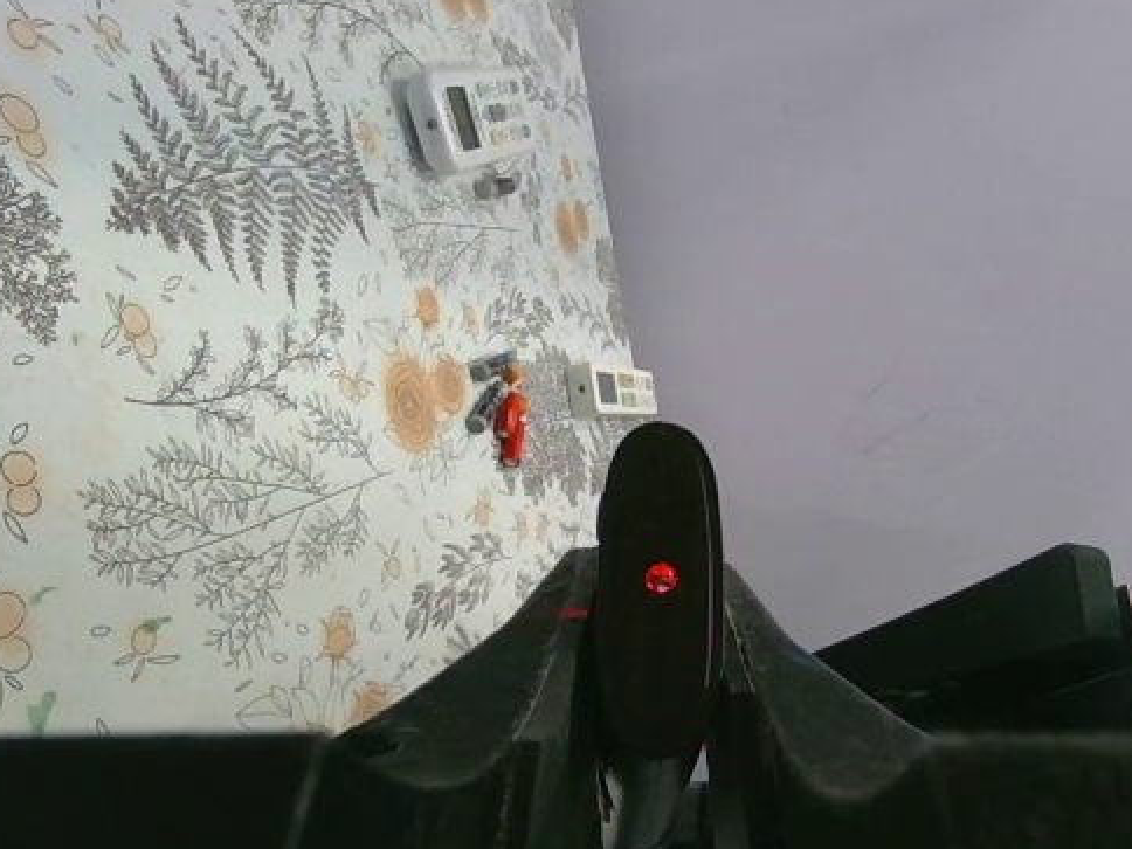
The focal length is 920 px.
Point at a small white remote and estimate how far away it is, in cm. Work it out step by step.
Position in the image: (471, 113)
Edges: (457, 68), (484, 165)
Size in the image = √((484 - 457)² + (165 - 68)²) = 101 px
True size ≈ 4.9 cm
Depth = focal length · true size / size in the image = 920 · 4.9 / 101 = 44.6 cm
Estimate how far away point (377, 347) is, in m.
0.395
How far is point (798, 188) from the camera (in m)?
0.767
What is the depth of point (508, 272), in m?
0.543
